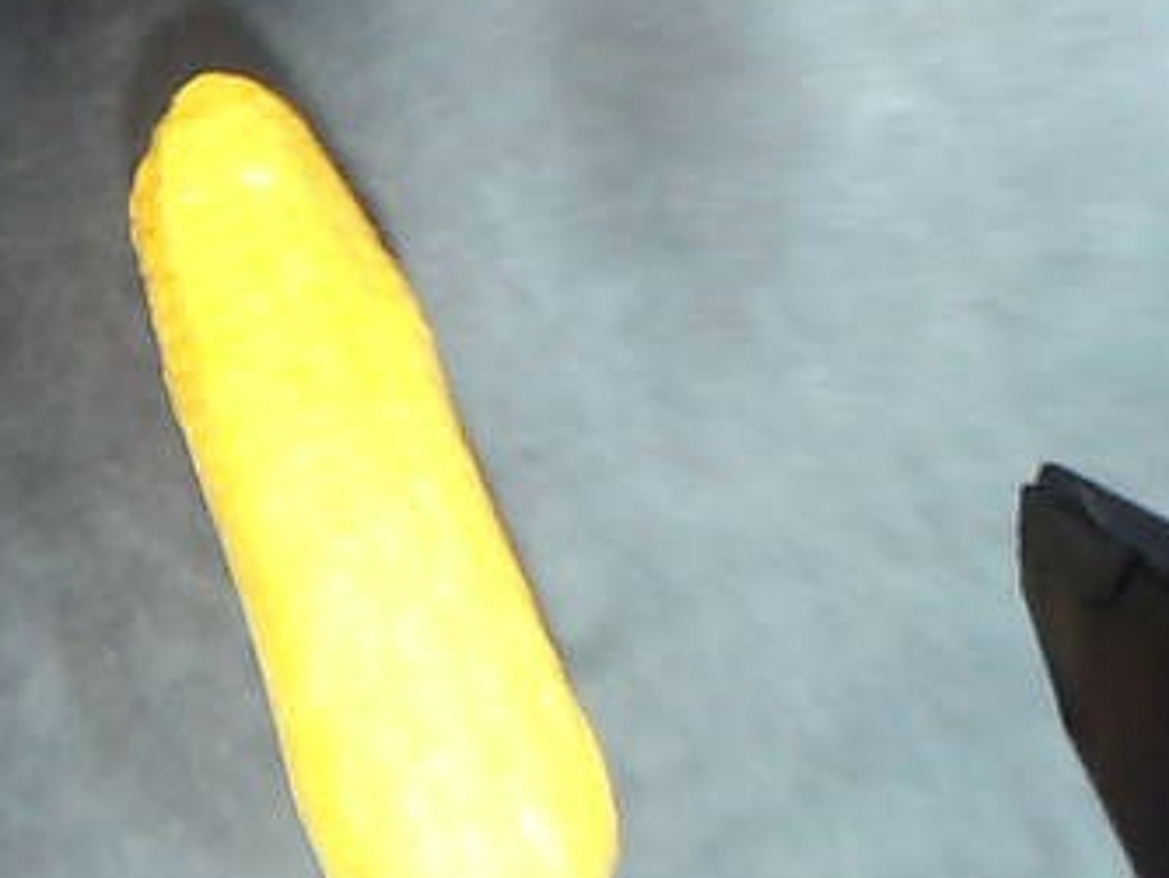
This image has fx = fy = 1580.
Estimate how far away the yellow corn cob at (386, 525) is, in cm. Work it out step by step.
Real size ≈ 3.7 cm
Endpoints: (240, 586), (480, 488)
Size in the image = √((480 - 240)² + (586 - 488)²) = 259 px
Distance from the camera = focal length × real size / size in the image = 1580 × 3.7 / 259 = 22.6 cm
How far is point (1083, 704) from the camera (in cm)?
12.1
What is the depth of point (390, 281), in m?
0.236
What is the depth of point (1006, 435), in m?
0.275
